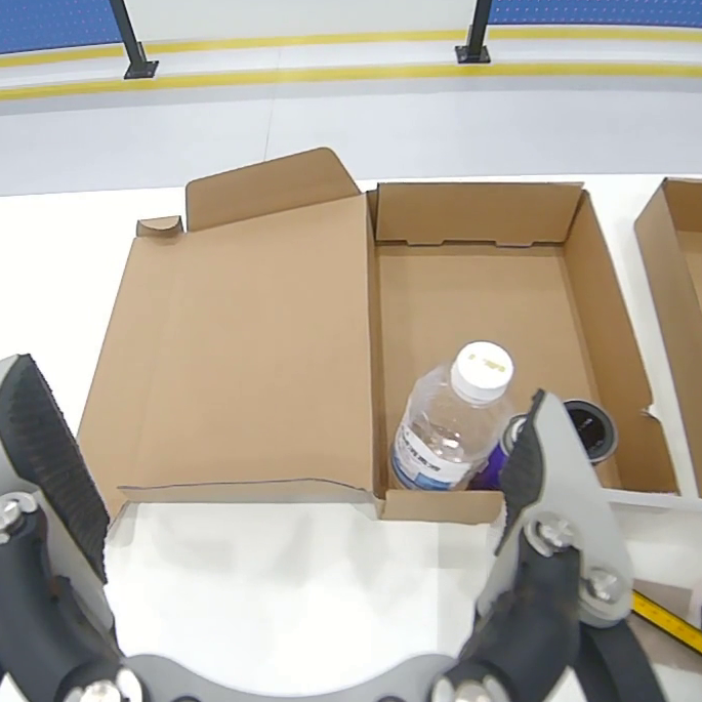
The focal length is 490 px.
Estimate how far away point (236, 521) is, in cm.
41.5
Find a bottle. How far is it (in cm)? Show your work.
Pixel: (456, 415)
Edges: (412, 391), (495, 443)
Span in the image = √((495 - 412)² + (443 - 391)²) = 98 px
Actual span ≈ 6.0 cm
Depth = focal length · actual span / span in the image = 490 · 6.0 / 98 = 30.0 cm
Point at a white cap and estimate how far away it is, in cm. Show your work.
Pixel: (484, 366)
Edges: (467, 401), (495, 344)
Span in the image = √((495 - 467)² + (401 - 344)²) = 64 px
Actual span ≈ 3.5 cm
Depth = focal length · actual span / span in the image = 490 · 3.5 / 64 = 26.8 cm
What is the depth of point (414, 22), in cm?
206.3
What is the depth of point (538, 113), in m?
1.87
